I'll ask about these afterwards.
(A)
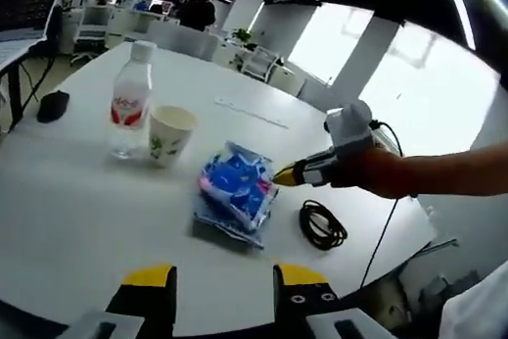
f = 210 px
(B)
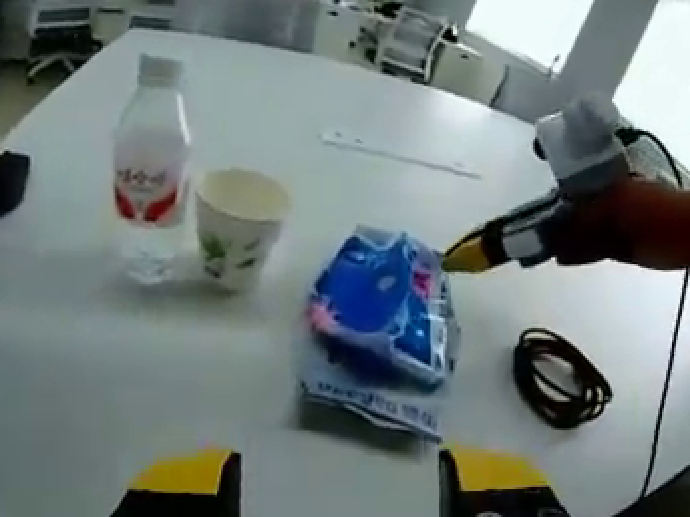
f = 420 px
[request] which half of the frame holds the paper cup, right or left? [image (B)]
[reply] left
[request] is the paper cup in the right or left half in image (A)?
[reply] left
